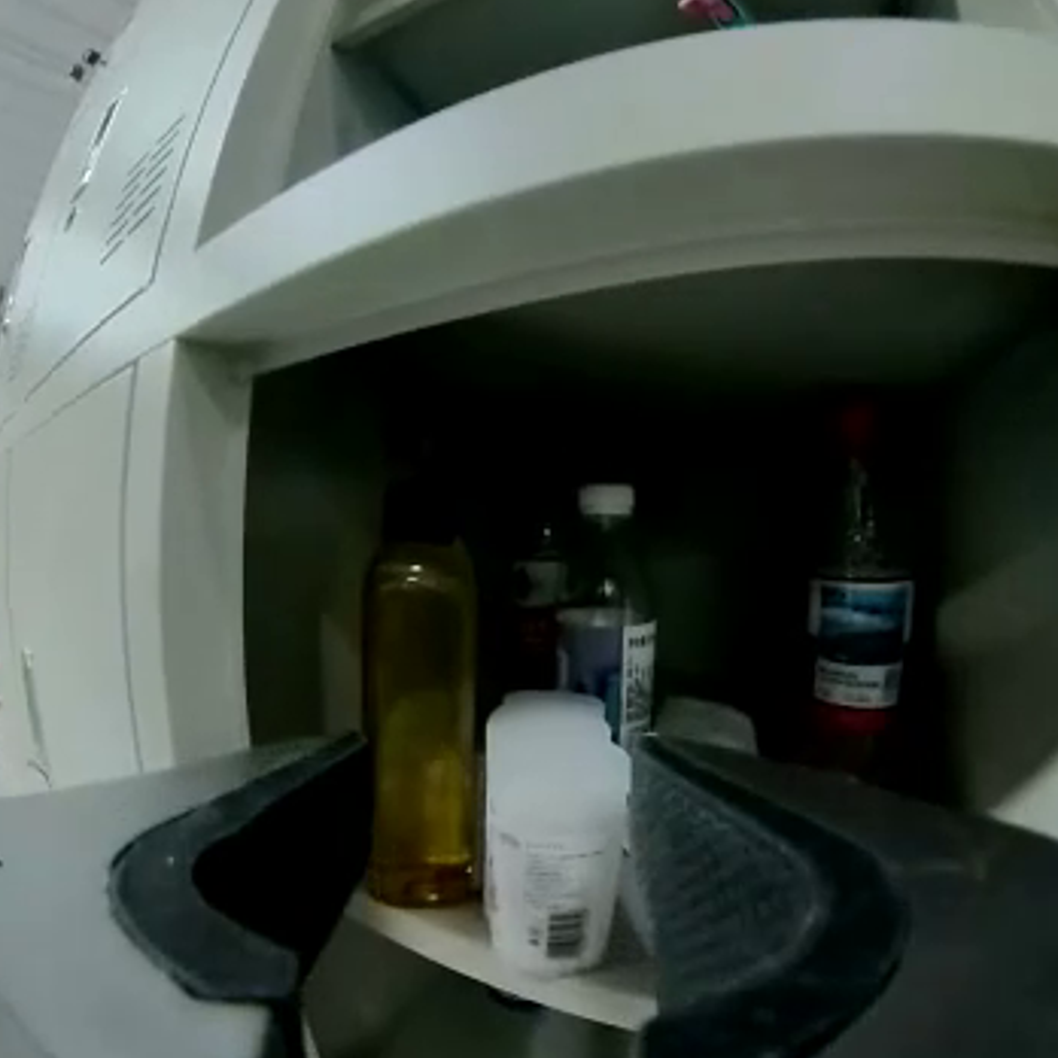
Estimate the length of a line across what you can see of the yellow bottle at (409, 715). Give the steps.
Physical size ≈ 3.9 cm
Opposite edges: (369, 715), (475, 715)
Apparent size = 475 − 369 = 106 px
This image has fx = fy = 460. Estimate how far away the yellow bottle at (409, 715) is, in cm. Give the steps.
Distance = focal length × physical size ÷ apparent size = 460 × 3.9 ÷ 106 = 16.9 cm
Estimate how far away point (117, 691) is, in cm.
13.7
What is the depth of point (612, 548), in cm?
24.6
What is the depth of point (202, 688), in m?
0.125
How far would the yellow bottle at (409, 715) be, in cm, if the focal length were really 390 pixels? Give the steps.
Distance = focal length × physical size ÷ apparent size = 390 × 3.9 ÷ 106 = 14.3 cm
